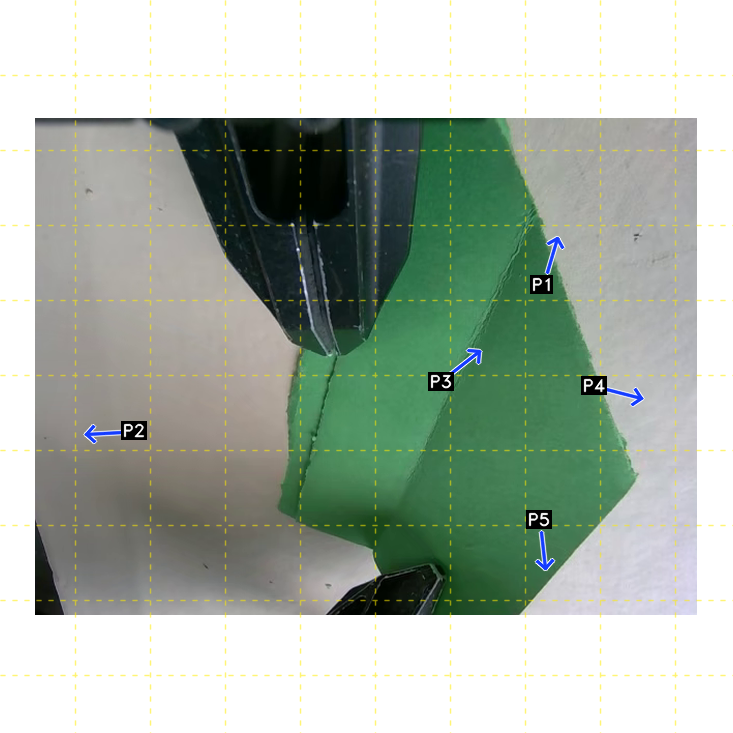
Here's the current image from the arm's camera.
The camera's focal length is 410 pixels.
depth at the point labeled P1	8.3 centimetres
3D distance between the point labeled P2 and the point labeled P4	17.8 centimetres
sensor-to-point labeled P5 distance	10.0 centimetres
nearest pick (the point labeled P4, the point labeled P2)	the point labeled P4
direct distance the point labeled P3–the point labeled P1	2.8 centimetres
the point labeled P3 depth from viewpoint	9.4 centimetres
